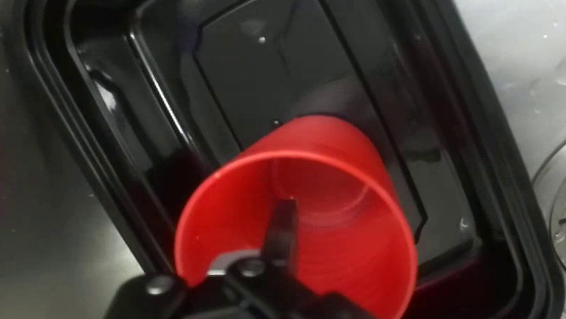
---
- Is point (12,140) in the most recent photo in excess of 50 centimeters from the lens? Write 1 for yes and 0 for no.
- 0
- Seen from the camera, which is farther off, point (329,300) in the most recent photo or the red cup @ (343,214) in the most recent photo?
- the red cup @ (343,214) in the most recent photo
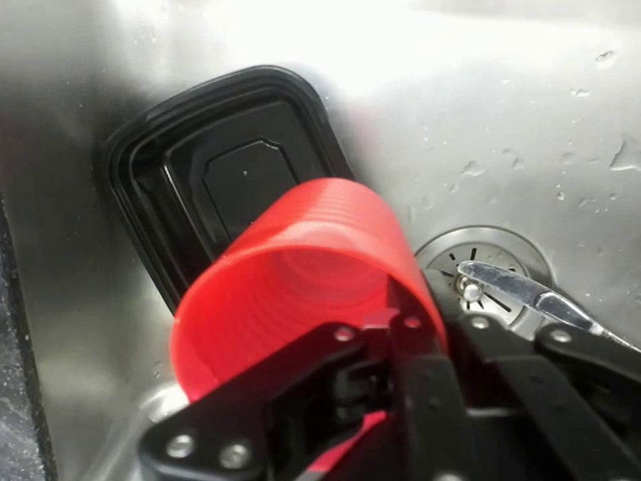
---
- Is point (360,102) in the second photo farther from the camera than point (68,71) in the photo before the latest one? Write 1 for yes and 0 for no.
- 1
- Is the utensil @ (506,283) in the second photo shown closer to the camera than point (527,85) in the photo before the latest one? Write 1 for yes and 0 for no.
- 0
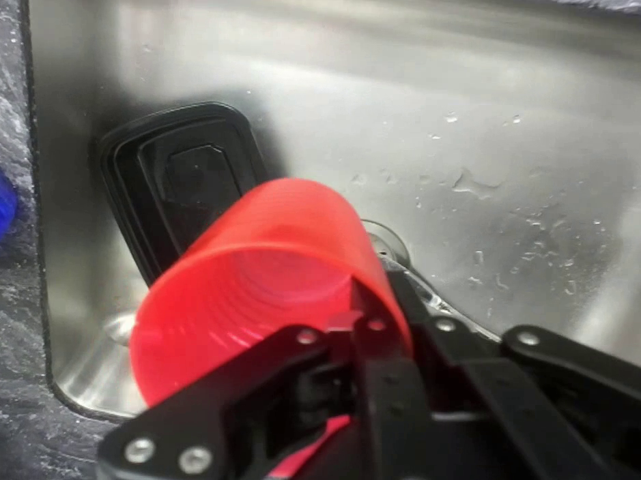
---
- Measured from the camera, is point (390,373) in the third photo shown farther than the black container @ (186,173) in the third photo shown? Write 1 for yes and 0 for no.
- 0
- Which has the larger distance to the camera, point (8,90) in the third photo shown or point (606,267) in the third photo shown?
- point (606,267) in the third photo shown
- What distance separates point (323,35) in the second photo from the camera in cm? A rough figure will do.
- roughly 31 centimeters
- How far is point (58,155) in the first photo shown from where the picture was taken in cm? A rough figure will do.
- roughly 25 centimeters
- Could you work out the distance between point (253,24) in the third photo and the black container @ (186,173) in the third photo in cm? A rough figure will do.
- roughly 15 centimeters
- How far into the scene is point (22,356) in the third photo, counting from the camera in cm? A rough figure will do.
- roughly 44 centimeters
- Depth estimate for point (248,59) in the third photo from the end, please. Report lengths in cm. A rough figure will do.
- roughly 23 centimeters
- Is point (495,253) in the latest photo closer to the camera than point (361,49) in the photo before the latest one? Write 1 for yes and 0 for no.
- 0
